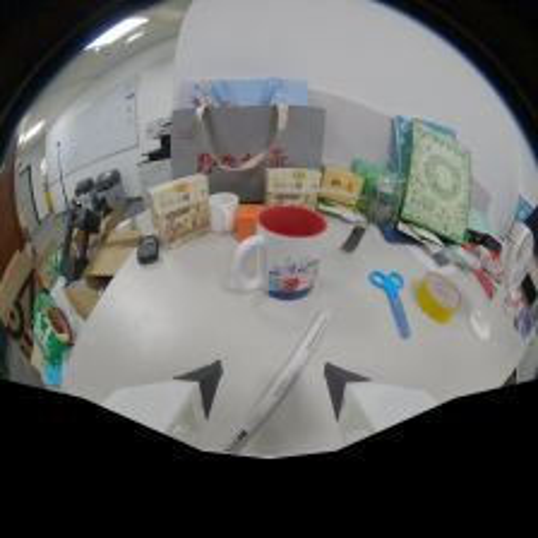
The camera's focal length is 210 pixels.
To keep a tool well away from the white mug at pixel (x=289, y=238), on which side of the green book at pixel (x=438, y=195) should it wait, left or right in the image?
Answer: right
If you cropped inward from the right edge of this photo, which would be cut off first, the white mug or the green book?
Answer: the green book
Hooking the yellow tape roll and towing it leftward across the picture would take it which way, away from the centre or toward the centre?
Answer: toward the centre
If the photo is revealed on screen with an upward wipe, which of the green book or the yellow tape roll shows up first?
Answer: the yellow tape roll
To make the centring error on the yellow tape roll worse, should the camera be rotated left or right?
Answer: left
